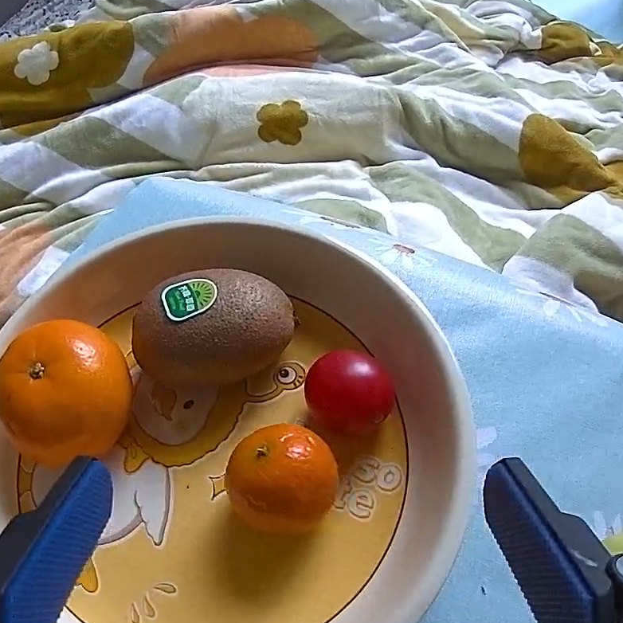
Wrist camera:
| the red cherry tomato at pixel (x=348, y=391) camera distance (millimetres) | 168 |
| the small mandarin at pixel (x=281, y=476)_width (millimetres) | 36 |
| width (the red cherry tomato at pixel (x=348, y=391)) (millimetres) | 32 |
| the blue daisy-print tablecloth at pixel (x=611, y=409) or the cream plate at pixel (x=443, y=424) farther away | blue daisy-print tablecloth |
| the kiwi at pixel (x=212, y=327) or the small mandarin at pixel (x=281, y=476) nearer camera | small mandarin |
| camera depth of the rumpled flowered quilt at pixel (x=372, y=128) (millimetres) | 557 |
